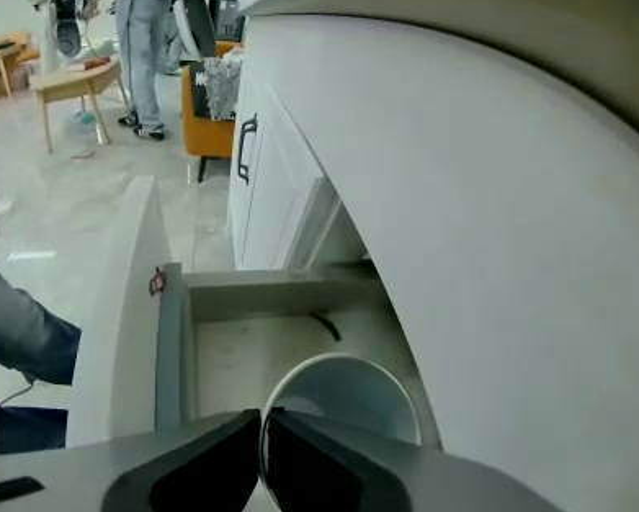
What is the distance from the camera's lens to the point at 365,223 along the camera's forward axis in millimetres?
119

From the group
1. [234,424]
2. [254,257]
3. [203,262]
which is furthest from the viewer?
[203,262]

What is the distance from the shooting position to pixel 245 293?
0.18m

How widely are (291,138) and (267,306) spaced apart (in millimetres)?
153

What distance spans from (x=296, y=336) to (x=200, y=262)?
75.1 centimetres

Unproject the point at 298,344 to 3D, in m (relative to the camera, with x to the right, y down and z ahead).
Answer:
(-0.017, 0.078, 0.209)

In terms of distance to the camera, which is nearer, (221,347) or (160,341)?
(160,341)

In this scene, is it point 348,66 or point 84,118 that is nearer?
point 348,66

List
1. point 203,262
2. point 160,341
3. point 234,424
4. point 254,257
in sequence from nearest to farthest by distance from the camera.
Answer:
point 234,424, point 160,341, point 254,257, point 203,262

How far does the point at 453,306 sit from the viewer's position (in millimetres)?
73

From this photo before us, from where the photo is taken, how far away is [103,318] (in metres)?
0.06

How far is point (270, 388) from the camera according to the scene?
17.8 cm

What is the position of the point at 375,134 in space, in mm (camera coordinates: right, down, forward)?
(26, -54, 108)

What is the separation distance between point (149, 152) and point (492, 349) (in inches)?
64.66

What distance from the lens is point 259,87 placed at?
1.179ft

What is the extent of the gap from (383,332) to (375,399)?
0.423 feet

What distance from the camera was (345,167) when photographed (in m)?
0.13

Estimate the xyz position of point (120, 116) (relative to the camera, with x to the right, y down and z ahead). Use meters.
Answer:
(-1.452, -1.139, 1.391)

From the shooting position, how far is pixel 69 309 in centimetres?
55.0

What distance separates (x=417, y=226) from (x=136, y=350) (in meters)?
0.12

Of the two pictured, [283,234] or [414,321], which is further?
[283,234]

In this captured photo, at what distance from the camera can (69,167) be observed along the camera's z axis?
0.94m

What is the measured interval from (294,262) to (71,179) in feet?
4.93
